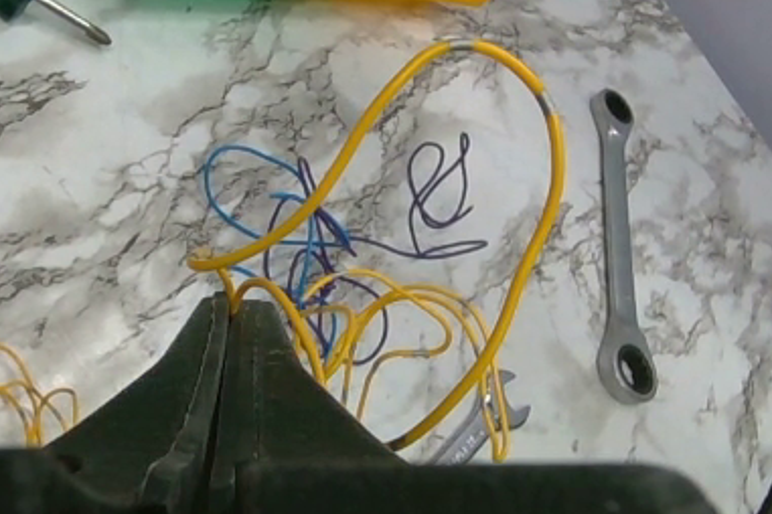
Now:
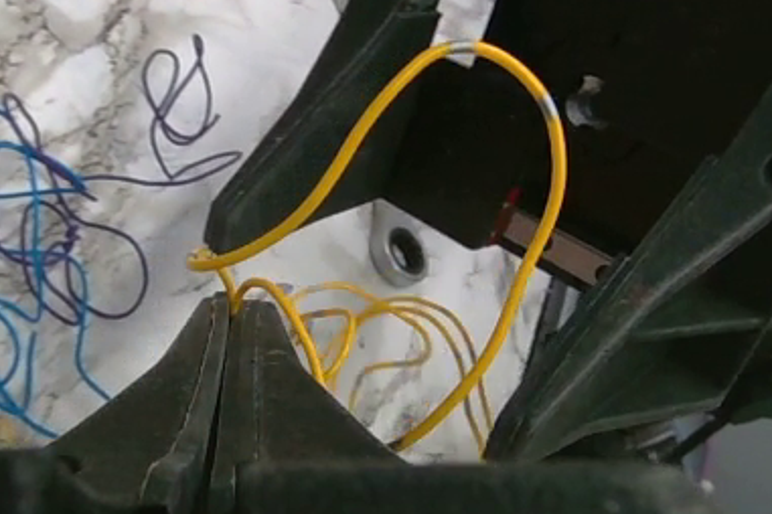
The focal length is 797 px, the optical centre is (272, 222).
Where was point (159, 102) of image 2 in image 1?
[419, 188]
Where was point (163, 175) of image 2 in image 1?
[414, 249]
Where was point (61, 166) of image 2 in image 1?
[334, 222]
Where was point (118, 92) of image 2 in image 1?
[385, 174]
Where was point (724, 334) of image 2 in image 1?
moved
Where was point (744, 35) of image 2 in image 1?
out of view
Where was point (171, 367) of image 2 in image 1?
on the gripper
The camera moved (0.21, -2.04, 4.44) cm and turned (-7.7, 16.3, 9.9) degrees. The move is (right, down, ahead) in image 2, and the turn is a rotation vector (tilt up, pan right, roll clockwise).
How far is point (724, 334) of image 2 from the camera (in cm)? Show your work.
Match in image 1: it moved, so can't triangulate
Depth ≈ 18.6 cm
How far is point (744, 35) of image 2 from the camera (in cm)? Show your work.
Match in image 1: out of view, so can't triangulate
Depth ≈ 18.1 cm
